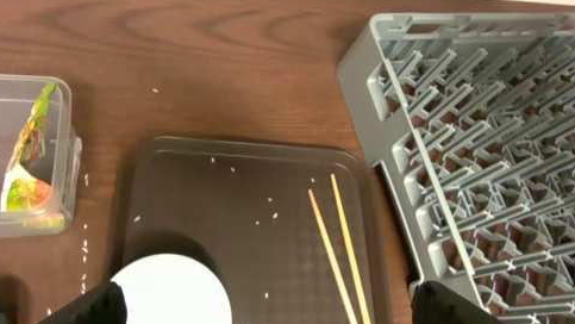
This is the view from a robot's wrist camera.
What's the 3D distance the point at 181,241 to the point at 258,19, in centimetres? Use a full sentence.
=> The estimated distance from the point at 258,19 to the point at 181,241 is 34 cm.
How far from the camera would you say the point at 93,67 is, in centimetres? Tell me briefly.
=> The depth of the point at 93,67 is 47 cm.
which one is more distant the point at 0,66 or the point at 258,19
Use a full sentence.
=> Comparing the point at 0,66 with the point at 258,19, the object at greater depth is the point at 258,19.
Find the depth of the point at 402,318. Report lengths in centimetres. Use a full sentence.
=> Looking through the camera, the point at 402,318 is about 44 cm away.
Is the point at 158,278 or the point at 552,273 the nearer one? Use a full sentence.
=> Of the point at 158,278 and the point at 552,273, the one in front from the camera's view is the point at 158,278.
More than 30 cm between the camera and the point at 181,241? (yes/no)
=> Yes
Distance between the point at 402,318 and the point at 158,278 please
Report lengths in centimetres. Use a full sentence.
=> The direct distance between the point at 402,318 and the point at 158,278 works out to 27 cm.
